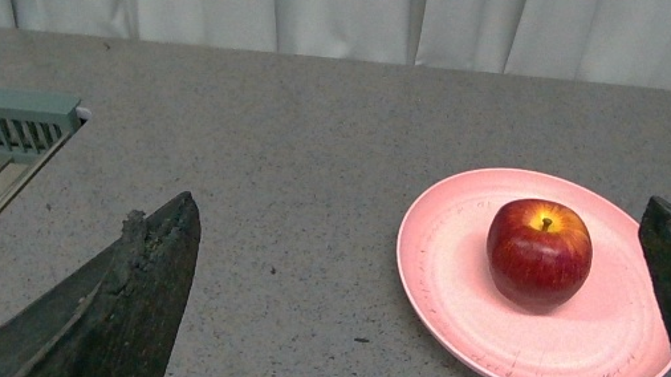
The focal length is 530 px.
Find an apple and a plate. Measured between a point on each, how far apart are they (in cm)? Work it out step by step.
Apple: at (540, 240), depth ~ 38.6 cm
Plate: at (598, 349), depth ~ 39.3 cm
Difference in the image plane ~ 9.6 cm
Depth difference = 39.3 - 38.6 = 0.7 cm
Straight-line distance = sqrt(difference in the image plane**2 + depth difference**2) = sqrt(9.6**2 + 0.7**2) = 9.6 cm
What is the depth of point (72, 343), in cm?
6.3
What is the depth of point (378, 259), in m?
0.46
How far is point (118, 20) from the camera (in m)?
0.80
